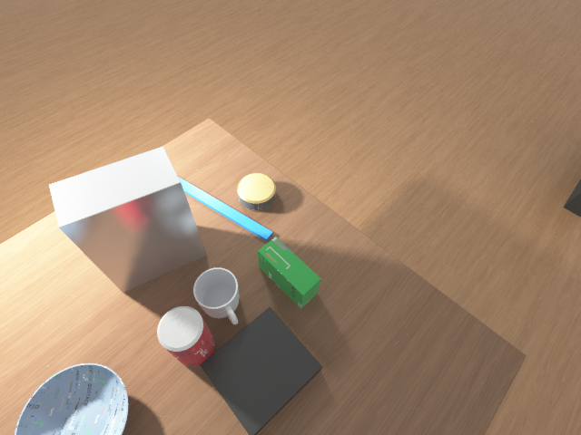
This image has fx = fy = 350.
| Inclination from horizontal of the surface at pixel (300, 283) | 1° |
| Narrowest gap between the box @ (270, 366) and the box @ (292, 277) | 45mm |
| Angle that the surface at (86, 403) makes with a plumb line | 90° |
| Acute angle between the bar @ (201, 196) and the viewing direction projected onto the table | 60° |
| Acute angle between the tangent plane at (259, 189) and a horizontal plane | 0° |
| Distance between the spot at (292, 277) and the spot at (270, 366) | 149mm |
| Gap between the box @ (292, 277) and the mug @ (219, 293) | 60mm |
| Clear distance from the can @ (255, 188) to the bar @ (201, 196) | 20mm |
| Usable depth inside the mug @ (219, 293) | 60mm |
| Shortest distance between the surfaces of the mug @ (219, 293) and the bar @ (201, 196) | 116mm |
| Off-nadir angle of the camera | 34° |
